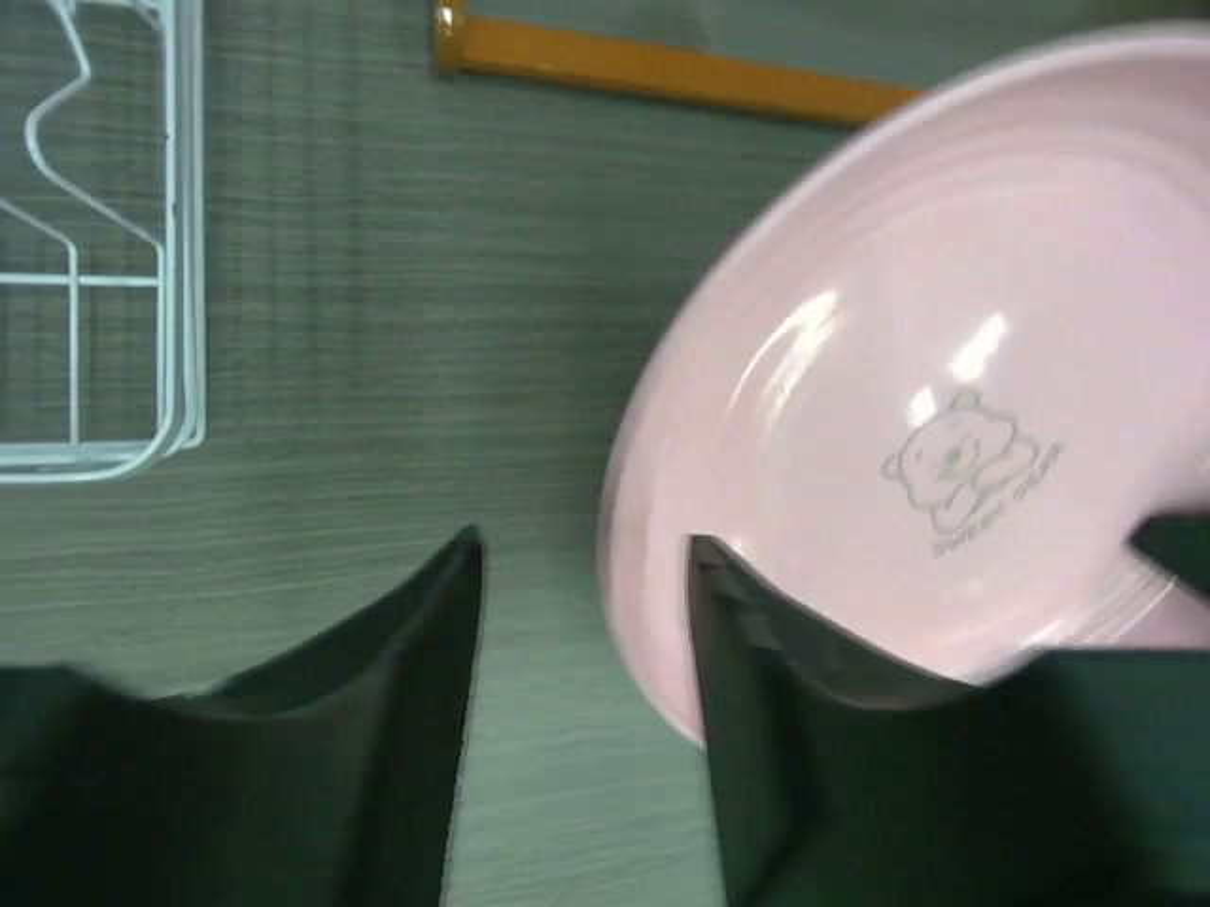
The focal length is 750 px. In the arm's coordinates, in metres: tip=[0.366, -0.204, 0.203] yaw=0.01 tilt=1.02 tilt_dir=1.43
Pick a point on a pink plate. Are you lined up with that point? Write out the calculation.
Pink plate: pixel (927, 397)
Spot straight below the gripper: (489, 551)
Gap right in the image ≈ 0.087 m
Gap up in the image ≈ 0.037 m
Image right, in the arm's axes = (cos(yaw), sin(yaw)) = (cos(0.01), sin(0.01)) = (1.000, 0.010)
Image up, in the arm's axes = (-sin(yaw), cos(yaw)) = (-0.010, 1.000)
Move = gap right · image right + gap up · image up = 0.087 · (1.000, 0.010) + 0.037 · (-0.010, 1.000) = (0.087, 0.038) m
Target = tip + move = (0.366, -0.204) + (0.087, 0.038) = (0.453, -0.166) m
Distance to move = √(0.087² + 0.038²) = 0.095 m
Lined up (within 0.02 m)? 0.095 ≥ 0.02, so no
